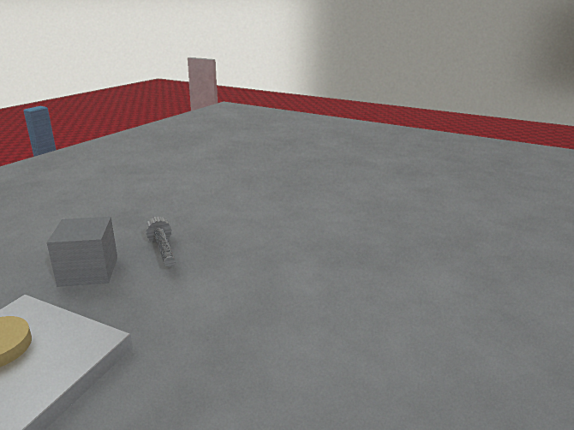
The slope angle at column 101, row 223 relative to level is 0°.
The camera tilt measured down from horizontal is 26°.
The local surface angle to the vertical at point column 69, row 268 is 0°.
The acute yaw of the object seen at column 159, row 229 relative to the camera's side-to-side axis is 67°.
